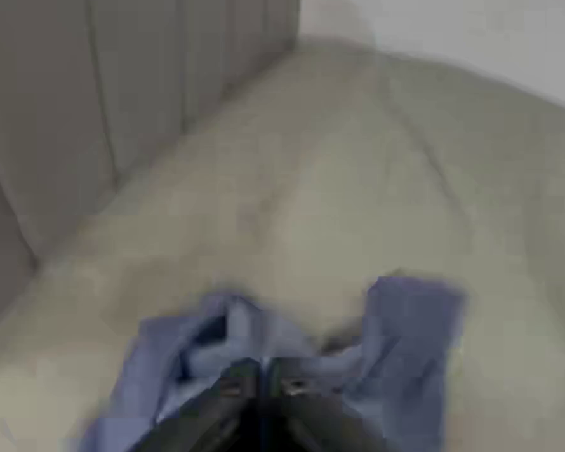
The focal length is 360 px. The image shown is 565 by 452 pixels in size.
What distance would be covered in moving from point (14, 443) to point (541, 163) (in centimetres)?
87.0

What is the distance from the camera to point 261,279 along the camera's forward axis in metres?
0.37

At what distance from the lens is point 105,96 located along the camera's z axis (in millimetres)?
370

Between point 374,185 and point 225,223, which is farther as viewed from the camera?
point 374,185

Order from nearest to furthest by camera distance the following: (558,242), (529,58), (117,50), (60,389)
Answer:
(60,389) < (117,50) < (558,242) < (529,58)

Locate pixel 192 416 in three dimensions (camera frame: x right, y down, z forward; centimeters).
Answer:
(-2.1, 4.6, 7.8)

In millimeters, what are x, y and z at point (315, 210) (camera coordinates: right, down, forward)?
(41, -19, 444)

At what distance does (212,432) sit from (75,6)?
0.39 m

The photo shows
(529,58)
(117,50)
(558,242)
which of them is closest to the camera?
(117,50)

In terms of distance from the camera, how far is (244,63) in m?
0.68

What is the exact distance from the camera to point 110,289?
349 mm

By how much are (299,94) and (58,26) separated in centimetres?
50.7

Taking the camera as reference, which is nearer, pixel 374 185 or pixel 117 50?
pixel 117 50

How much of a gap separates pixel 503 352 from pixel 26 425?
17.87 inches

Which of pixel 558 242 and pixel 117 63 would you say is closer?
pixel 117 63

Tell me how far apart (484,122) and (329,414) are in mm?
773

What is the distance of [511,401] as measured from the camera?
26.7cm

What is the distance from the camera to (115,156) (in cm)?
42.3

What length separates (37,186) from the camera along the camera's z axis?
0.32 meters

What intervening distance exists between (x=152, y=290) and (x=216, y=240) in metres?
0.10

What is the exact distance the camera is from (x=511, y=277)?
0.37 metres

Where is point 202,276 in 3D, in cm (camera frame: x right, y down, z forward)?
(-8.3, 5.3, 36.7)

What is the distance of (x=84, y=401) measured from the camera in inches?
10.31
